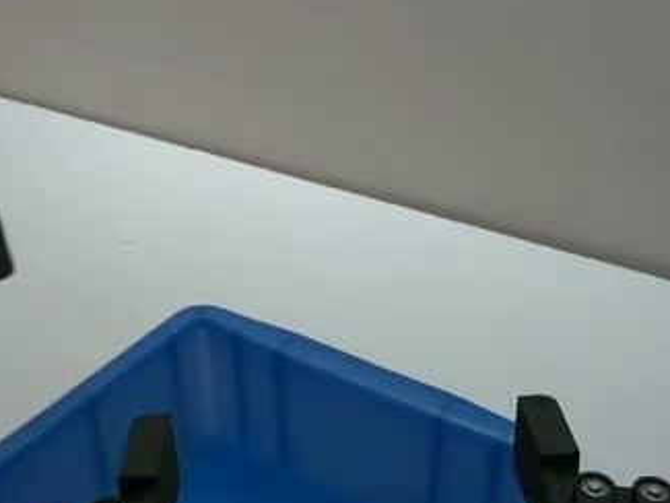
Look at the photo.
nearer of the surface at column 621, row 380 and the box wall at column 287, row 409: the box wall at column 287, row 409
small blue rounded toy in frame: false
